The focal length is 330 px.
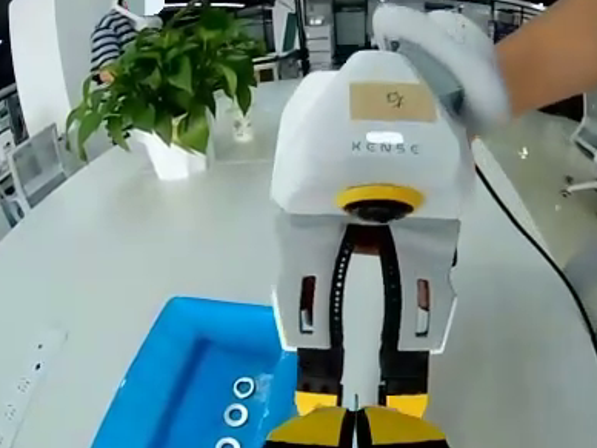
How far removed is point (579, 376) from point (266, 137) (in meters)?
0.742

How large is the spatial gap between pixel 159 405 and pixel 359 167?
244 mm

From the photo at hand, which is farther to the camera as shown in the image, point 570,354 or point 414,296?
point 570,354

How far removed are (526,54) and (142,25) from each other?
1491 mm

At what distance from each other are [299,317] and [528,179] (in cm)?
255.5

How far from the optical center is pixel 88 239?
0.492 m

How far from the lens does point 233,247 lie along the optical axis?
0.403 metres

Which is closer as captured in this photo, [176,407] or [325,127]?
[325,127]

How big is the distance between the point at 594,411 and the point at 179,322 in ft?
1.188

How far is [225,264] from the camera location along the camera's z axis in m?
0.376

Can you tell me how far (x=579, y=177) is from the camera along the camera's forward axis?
6.444 ft

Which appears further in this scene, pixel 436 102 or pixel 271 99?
pixel 271 99

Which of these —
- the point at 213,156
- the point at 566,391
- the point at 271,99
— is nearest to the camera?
the point at 566,391

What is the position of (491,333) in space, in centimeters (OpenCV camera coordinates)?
(16.8, 9.5, 23.8)

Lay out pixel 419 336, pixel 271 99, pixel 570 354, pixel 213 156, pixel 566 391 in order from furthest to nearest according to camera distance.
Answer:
pixel 271 99, pixel 213 156, pixel 570 354, pixel 566 391, pixel 419 336

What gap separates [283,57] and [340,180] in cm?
186.3

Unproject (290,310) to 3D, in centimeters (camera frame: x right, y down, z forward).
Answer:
(-0.4, 4.0, 14.8)

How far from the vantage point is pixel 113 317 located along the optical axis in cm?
32.3

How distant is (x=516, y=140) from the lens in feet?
8.811

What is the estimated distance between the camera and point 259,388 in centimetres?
23.2

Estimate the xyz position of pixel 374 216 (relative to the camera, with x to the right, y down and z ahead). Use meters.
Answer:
(0.024, -0.003, 0.103)

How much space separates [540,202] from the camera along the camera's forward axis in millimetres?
1720

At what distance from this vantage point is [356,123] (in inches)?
3.36
